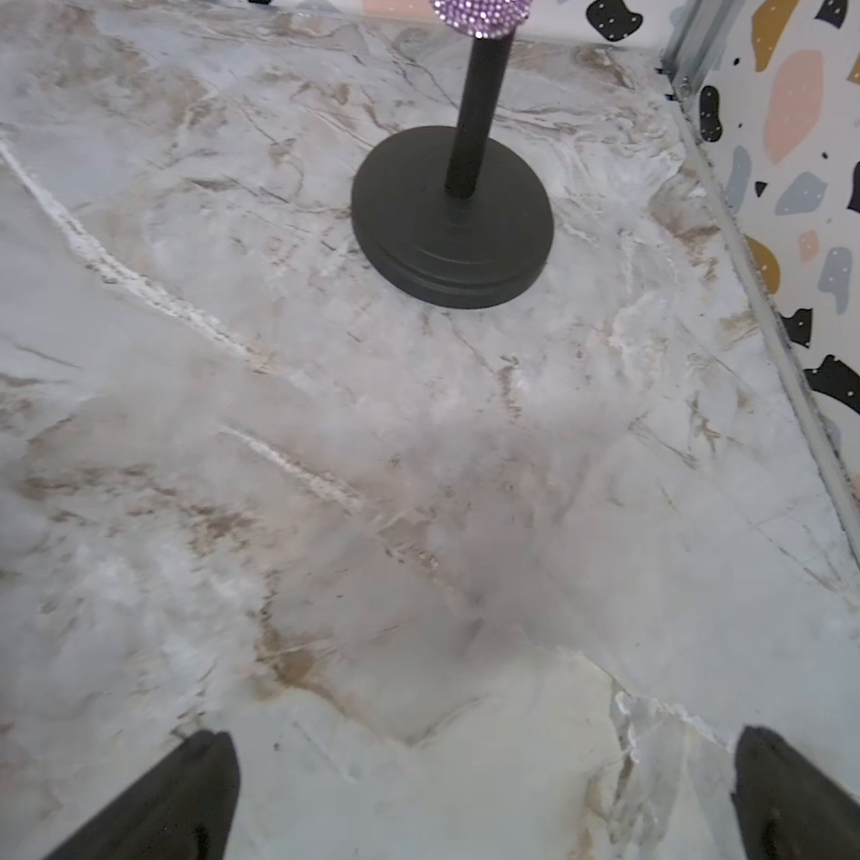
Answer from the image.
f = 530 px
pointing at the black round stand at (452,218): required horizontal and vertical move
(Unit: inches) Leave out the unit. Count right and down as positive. -0.8, -2.8
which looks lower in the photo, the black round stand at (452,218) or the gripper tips The gripper tips
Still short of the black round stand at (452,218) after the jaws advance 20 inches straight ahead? No
